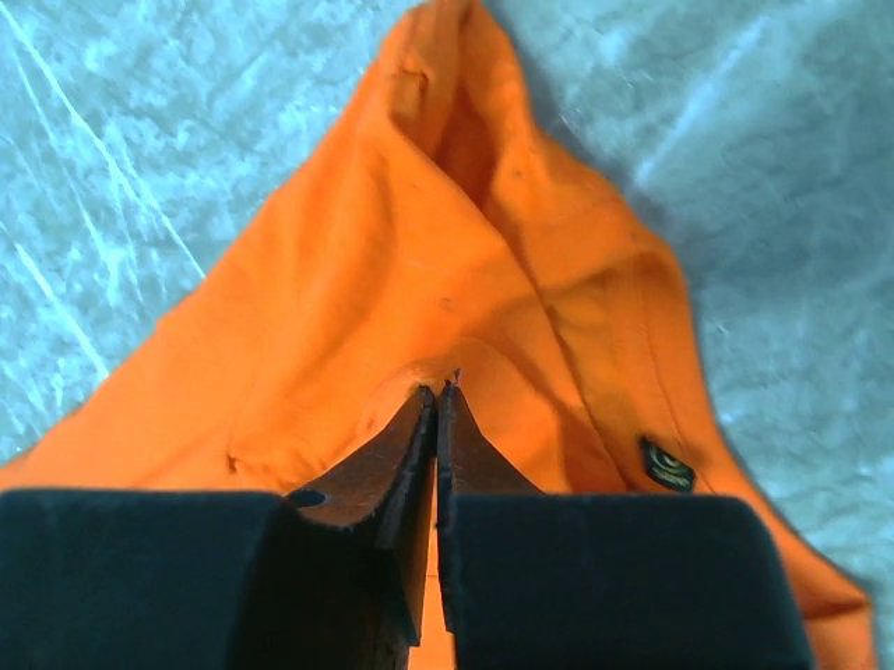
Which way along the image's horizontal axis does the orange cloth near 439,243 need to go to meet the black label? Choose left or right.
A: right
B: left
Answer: A
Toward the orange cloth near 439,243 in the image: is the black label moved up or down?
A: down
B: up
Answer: B
